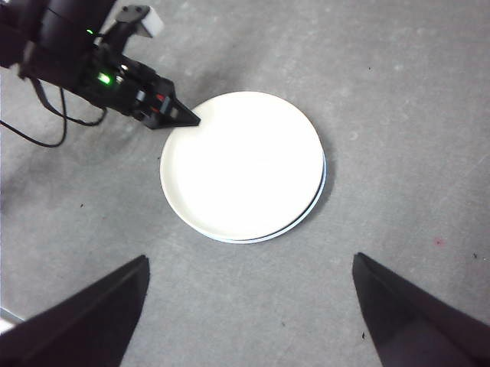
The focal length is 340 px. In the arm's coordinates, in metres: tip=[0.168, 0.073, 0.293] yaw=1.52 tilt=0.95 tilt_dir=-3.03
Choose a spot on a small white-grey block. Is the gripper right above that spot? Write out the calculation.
Small white-grey block: pixel (144, 21)
Going straight down, the gripper lands at: (305, 354)
Gap right in the picture ~ -0.137 m
Gap up in the picture ~ 0.302 m
Picture right, in the arm's axes = (cos(yaw), sin(yaw)) = (cos(1.52), sin(1.52)) = (0.051, 0.999)
Picture up, in the arm's axes = (-sin(yaw), cos(yaw)) = (-0.999, 0.051)
Move = gap right * picture right + gap up * picture up = -0.137 * (0.051, 0.999) + 0.302 * (-0.999, 0.051) = (-0.309, -0.121) m
Goal = tip + move = (0.168, 0.073) + (-0.309, -0.121) = (-0.141, -0.048) m
Distance to move = sqrt((-0.309)**2 + (-0.121)**2) = 0.332 m
Lined up (within 0.02 m)? 0.332 >= 0.02, so no
